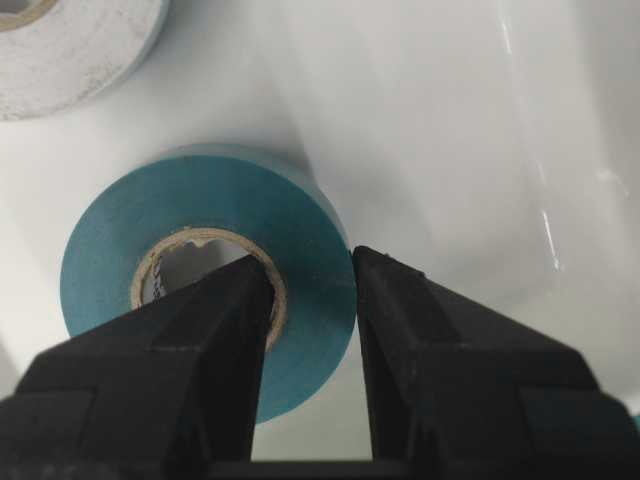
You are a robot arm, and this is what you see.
How much farther than point (170, 318) is point (575, 69) from the camera? Tell me briefly.
Roughly 6.8 cm.

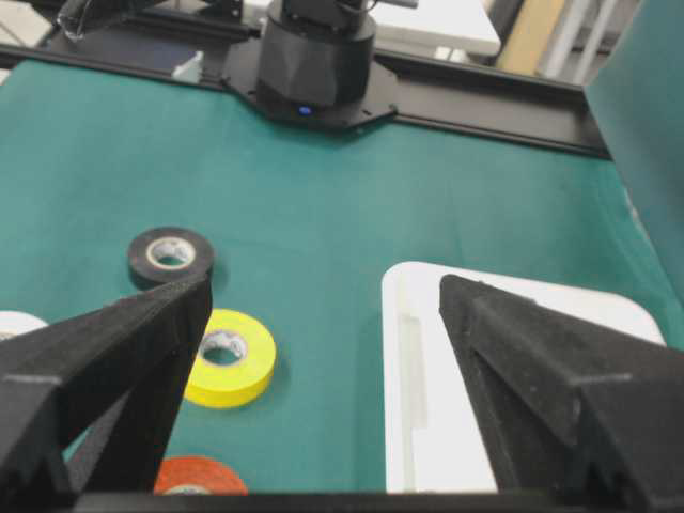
How much farther than point (143, 313) is point (456, 377) from the camera? Tell me briefly.
Roughly 40.5 cm.

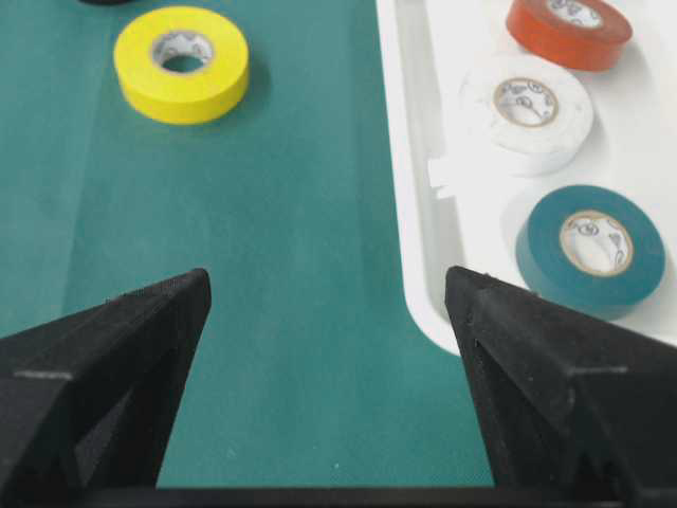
How much farther than point (235, 471) is point (638, 104) from the camera? Tell me briefly.
Roughly 12.9 cm.

